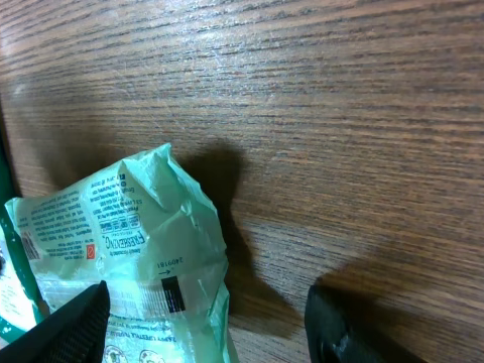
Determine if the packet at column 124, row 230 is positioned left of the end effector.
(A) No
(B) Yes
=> B
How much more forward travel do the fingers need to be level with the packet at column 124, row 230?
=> 1.1 centimeters
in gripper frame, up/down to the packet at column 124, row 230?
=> 1.7 centimeters up
